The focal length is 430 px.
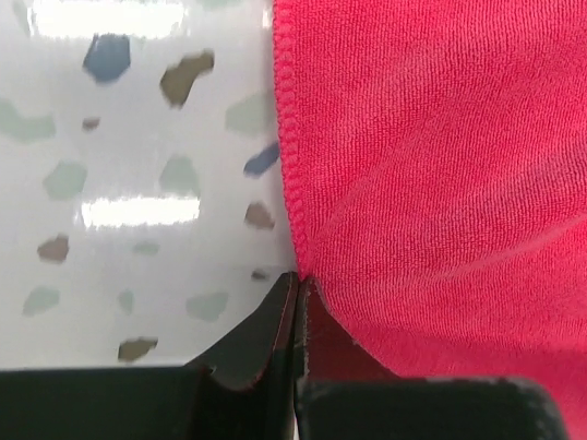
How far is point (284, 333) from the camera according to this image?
0.308ft

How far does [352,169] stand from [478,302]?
0.065 m

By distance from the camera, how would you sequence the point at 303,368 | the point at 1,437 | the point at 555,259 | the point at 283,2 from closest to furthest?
the point at 1,437 → the point at 303,368 → the point at 283,2 → the point at 555,259

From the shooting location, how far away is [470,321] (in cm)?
14.7

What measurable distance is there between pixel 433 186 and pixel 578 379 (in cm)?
9.6

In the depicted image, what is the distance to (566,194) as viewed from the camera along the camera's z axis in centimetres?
12.9

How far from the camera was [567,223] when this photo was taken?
0.135 m

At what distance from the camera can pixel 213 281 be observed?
0.493ft

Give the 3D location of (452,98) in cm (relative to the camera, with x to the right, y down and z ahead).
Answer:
(4.9, -3.8, 12.8)

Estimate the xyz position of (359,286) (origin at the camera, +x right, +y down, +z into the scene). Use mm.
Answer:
(22, 22, 143)

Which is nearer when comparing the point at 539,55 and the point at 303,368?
the point at 303,368

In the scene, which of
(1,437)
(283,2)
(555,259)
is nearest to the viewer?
(1,437)

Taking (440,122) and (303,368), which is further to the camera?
(440,122)

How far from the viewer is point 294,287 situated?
12.9 centimetres

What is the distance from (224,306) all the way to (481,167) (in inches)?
3.93

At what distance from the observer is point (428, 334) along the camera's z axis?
14.9 centimetres

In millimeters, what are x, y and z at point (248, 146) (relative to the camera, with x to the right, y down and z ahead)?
(-14, -23, 136)

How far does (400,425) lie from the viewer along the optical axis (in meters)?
0.031

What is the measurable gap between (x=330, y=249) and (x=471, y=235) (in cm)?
4.7

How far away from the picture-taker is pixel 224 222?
14.3 cm

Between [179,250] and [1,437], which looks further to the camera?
[179,250]

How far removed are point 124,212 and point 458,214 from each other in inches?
4.24

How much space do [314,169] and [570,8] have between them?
91mm
